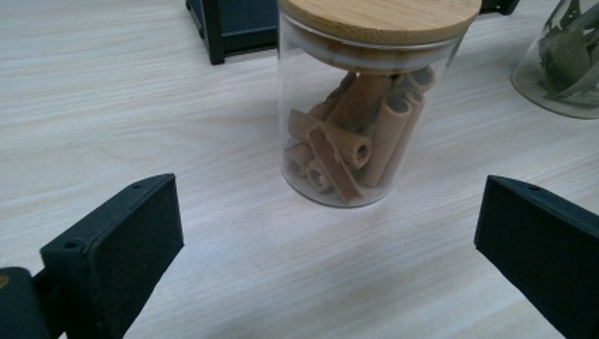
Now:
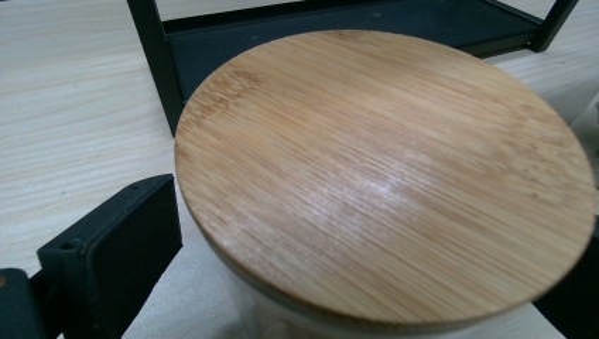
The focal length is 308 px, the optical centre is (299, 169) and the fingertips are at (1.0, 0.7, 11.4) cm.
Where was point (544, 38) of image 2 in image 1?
[510, 3]
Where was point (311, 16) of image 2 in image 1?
out of view
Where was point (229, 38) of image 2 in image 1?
out of view
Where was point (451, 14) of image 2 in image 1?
out of view
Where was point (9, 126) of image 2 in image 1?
[74, 54]
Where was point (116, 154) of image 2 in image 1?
[167, 74]
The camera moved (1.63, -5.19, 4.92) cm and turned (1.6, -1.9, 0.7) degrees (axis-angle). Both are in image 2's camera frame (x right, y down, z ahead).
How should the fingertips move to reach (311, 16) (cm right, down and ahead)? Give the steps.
Same point in image 1: out of view, so can't triangulate
Depth ~ 25.4 cm
Right of the camera ~ 1.0 cm
Down from the camera ~ -12.8 cm
Offset = (right, down, depth) - fingertips = (1.0, -12.8, 25.4) - (1.0, 0.7, 11.4) = (0.0, -13.5, 14.0) cm
Would the fingertips close on that exact spot? no
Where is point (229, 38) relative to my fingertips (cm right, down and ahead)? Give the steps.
Same point in image 1: out of view, so can't triangulate
Depth ~ 22.7 cm
Right of the camera = (x - centre x) * depth / focal length = (229 - 299) * 22.7 / 308 = -5.2 cm
Down from the camera = (y - centre y) * depth / focal length = (38 - 169) * 22.7 / 308 = -9.7 cm
Offset = (right, down, depth) - fingertips = (-5.2, -9.7, 22.7) - (1.0, 0.7, 11.4) = (-6.2, -10.4, 11.3) cm
Would the fingertips close on that exact spot? no
